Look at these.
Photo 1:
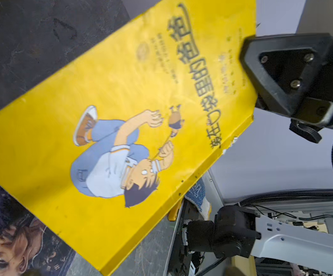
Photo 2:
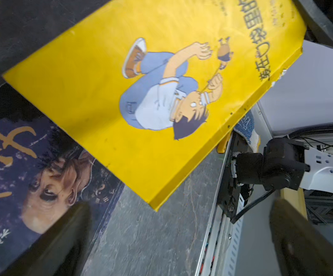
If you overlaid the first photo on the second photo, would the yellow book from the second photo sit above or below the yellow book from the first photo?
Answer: above
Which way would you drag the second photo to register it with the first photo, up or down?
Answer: down
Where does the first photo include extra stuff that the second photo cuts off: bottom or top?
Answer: top
